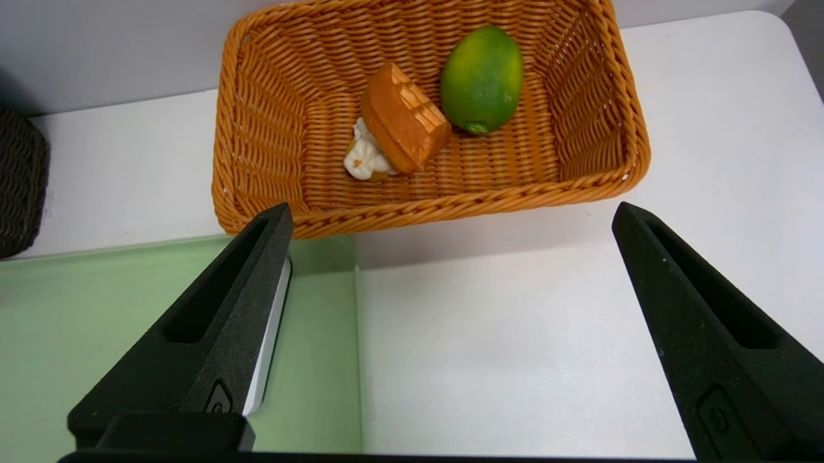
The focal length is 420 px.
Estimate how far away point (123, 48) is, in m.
0.368
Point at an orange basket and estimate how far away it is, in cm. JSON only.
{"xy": [450, 204], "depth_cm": 26.7}
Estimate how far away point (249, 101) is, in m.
0.331
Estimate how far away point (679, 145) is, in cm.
35.8
